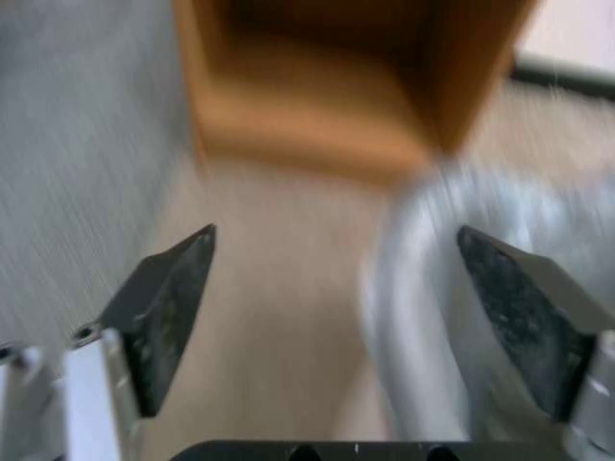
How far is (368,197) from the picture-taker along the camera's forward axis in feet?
1.72

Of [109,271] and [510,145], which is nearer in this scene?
[109,271]

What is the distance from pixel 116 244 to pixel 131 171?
113mm

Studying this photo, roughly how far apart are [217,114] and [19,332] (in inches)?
12.57

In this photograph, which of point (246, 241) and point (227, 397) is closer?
point (227, 397)

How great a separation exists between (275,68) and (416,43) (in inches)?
10.36

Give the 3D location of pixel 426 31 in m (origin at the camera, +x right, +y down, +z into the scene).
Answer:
(0.209, -0.262, 0.546)

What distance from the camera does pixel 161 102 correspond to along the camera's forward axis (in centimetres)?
61.0

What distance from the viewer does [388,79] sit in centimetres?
57.1

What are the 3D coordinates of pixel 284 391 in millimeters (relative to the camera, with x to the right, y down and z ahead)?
(-27, 141, 366)

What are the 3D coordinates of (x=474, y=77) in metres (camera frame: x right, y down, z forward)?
(0.228, -0.157, 0.425)

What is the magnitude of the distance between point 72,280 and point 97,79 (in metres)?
0.37

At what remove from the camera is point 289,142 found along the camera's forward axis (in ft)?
1.55

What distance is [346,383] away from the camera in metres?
0.38

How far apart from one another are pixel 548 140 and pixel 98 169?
929 mm

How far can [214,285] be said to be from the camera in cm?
42.3

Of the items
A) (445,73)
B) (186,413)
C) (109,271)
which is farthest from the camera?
(445,73)

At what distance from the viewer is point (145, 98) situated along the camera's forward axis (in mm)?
611

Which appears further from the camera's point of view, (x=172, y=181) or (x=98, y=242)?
(x=172, y=181)

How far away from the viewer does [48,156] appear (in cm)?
51.2

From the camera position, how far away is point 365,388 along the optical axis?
0.38m

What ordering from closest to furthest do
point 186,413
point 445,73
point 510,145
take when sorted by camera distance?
point 186,413, point 445,73, point 510,145

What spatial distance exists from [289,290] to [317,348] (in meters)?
0.07
